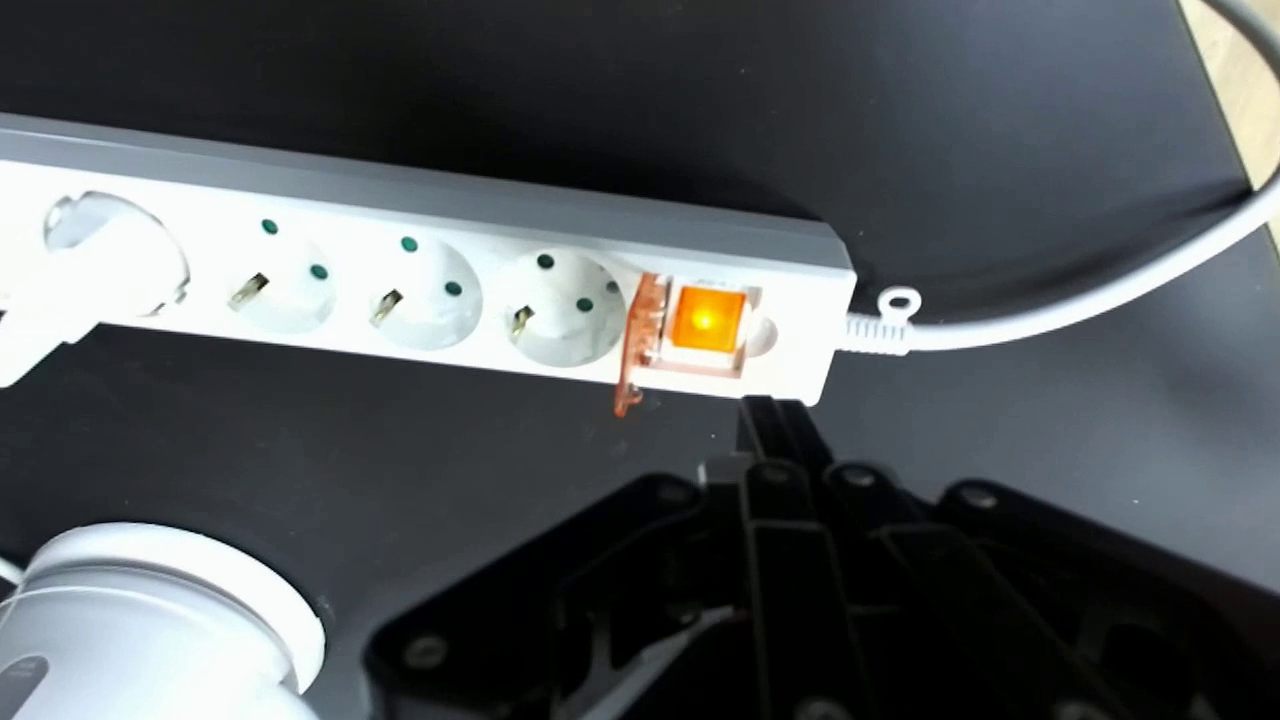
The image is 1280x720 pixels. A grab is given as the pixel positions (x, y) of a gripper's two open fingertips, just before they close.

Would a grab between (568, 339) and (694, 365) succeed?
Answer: Yes

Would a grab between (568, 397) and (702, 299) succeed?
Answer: No

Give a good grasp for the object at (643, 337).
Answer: [[594, 302], [676, 360]]

